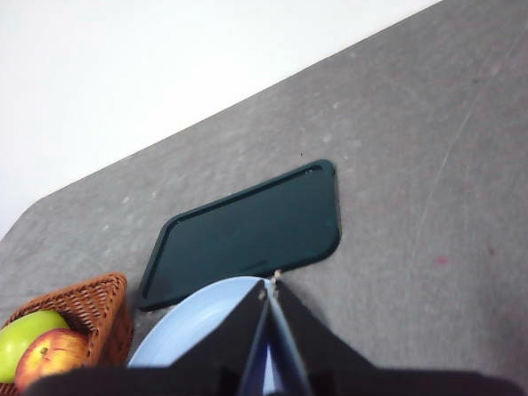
What depth would a depth sensor at the camera report for the green pear? Report lengths in m. Use a full sentence.
Answer: Judging by eye, the green pear is 0.437 meters from the camera.
What depth would a depth sensor at the camera report for the light blue plate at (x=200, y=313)? Report lengths in m. Use a full sentence.
Answer: Judging by eye, the light blue plate is 0.413 meters from the camera.
What depth would a depth sensor at the camera report for the brown wicker basket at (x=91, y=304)? Report lengths in m. Use a full sentence.
Answer: Judging by eye, the brown wicker basket is 0.483 meters from the camera.
How do I reposition the tool tip sideways and up or down so it's aimed at the light blue plate? Report lengths in m. Use a full sentence.
Answer: The gripper is lined up with the light blue plate once it moves 0.071 meters to the left and 0.175 meters down.
